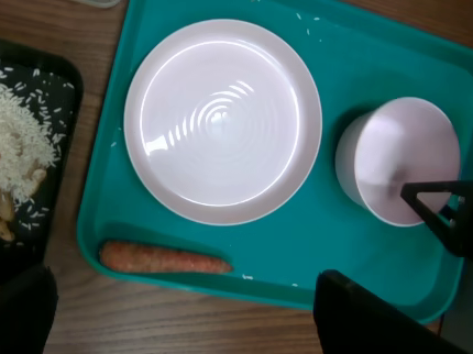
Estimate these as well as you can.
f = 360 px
Question: The white bowl at column 397, row 145: still ahead of the fingertips after they advance 0.4 m in the direction they face? (Y/N)
Answer: N

Question: Based on this wrist cam shot, is the white bowl at column 397, row 145 left of where the TCP is now? (Y/N)
Answer: N

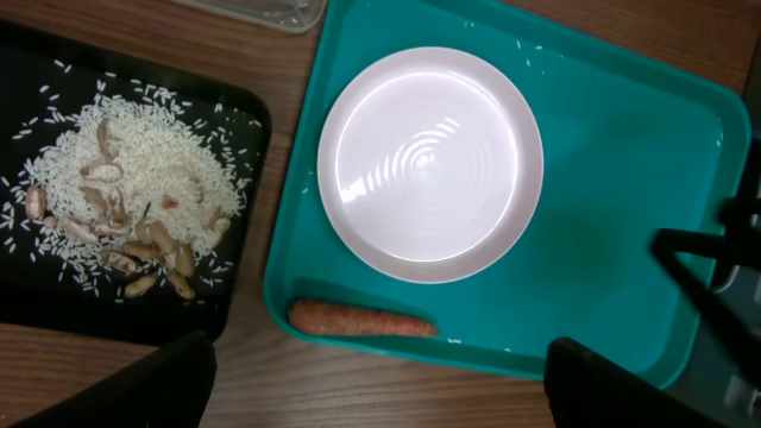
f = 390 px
Question: The white bowl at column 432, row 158: still ahead of the fingertips after they advance 0.5 m in the direction they face? (Y/N)
Answer: N

Question: Based on this wrist cam shot, is the white bowl left of where the TCP is now? (Y/N)
Answer: N

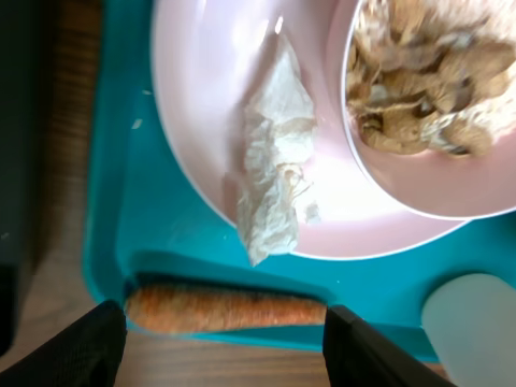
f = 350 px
Question: The teal tray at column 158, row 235: still ahead of the fingertips after they advance 0.06 m in the direction they face? (Y/N)
Answer: Y

Question: Based on this wrist cam shot, is the teal tray left of where the TCP is now? (Y/N)
Answer: Y

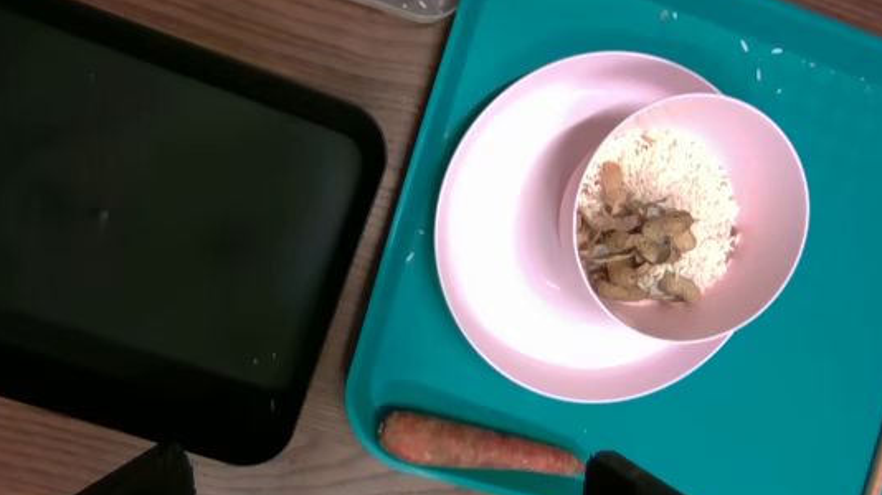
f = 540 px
Question: The teal tray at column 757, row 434: still ahead of the fingertips after they advance 0.4 m in the direction they face? (Y/N)
Answer: N

Question: Based on this wrist cam shot, is the teal tray left of where the TCP is now? (Y/N)
Answer: N

